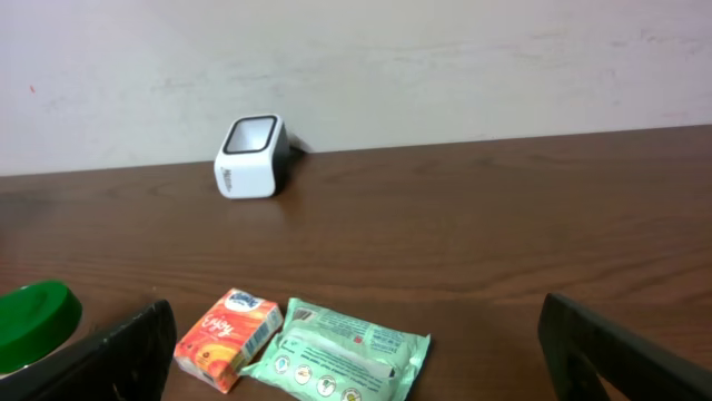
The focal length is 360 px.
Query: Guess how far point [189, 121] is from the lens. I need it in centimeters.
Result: 64.9 centimeters.
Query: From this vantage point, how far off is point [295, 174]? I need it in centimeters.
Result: 58.1 centimeters.
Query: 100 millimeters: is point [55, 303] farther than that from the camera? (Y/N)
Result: Y.
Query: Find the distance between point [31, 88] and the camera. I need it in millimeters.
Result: 656 millimeters.
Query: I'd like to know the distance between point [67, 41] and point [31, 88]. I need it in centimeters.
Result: 13.5 centimeters.
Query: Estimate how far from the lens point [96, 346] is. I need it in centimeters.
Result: 6.8 centimeters.
